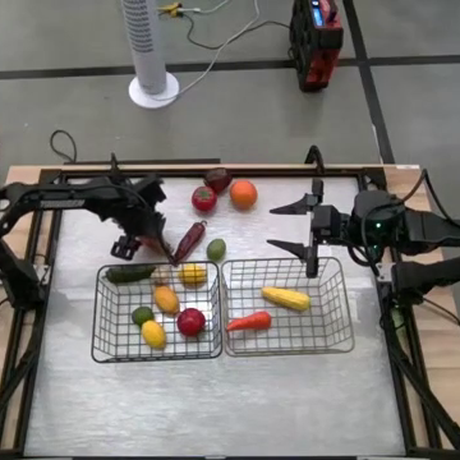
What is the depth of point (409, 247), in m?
0.689
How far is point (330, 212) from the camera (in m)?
0.680
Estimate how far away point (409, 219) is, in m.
0.705
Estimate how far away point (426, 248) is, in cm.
70.6
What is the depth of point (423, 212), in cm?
70.9
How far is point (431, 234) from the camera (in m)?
0.691
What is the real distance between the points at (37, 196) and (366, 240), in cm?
58.7
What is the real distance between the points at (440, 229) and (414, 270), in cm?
21.9
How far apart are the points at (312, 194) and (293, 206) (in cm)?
4.2
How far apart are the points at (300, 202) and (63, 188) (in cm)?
44.8
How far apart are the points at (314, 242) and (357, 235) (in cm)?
7.5
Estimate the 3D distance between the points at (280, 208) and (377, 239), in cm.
18.1
